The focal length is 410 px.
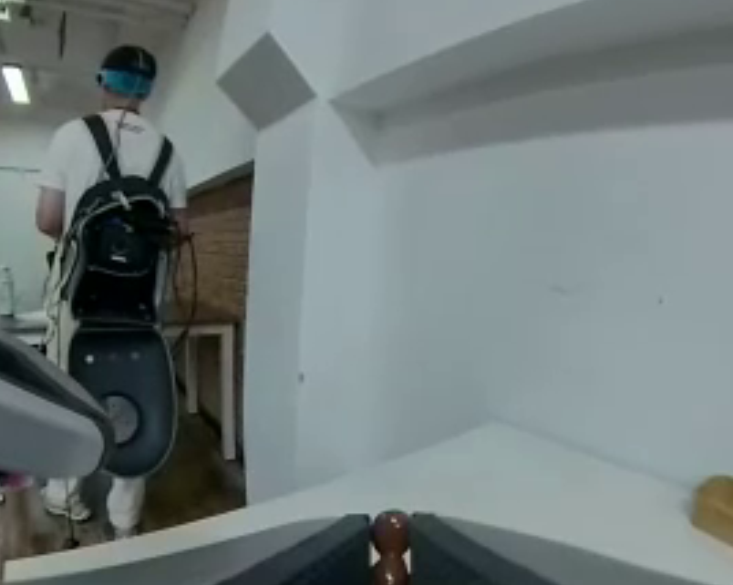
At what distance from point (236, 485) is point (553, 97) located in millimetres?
2095

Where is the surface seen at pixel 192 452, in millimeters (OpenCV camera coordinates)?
(-1022, 925, 2224)

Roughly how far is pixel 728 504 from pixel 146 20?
4.307 m

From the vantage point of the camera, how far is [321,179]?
1082 mm

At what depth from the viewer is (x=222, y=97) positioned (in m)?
1.952

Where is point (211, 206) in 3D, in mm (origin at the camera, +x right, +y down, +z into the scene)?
(-946, -530, 2438)

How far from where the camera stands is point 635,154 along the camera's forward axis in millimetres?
602

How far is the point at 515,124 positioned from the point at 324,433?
94.0 centimetres

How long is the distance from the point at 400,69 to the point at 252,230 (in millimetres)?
746

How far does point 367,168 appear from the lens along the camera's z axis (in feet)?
3.769

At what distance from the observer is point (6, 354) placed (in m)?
0.163

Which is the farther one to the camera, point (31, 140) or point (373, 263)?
point (31, 140)

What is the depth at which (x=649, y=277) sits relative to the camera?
585mm

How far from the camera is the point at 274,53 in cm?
100.6

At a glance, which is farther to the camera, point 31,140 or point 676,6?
point 31,140

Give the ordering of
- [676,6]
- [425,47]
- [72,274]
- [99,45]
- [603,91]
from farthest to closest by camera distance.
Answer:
[99,45] → [72,274] → [425,47] → [603,91] → [676,6]

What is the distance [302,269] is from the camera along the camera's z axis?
1.088 metres
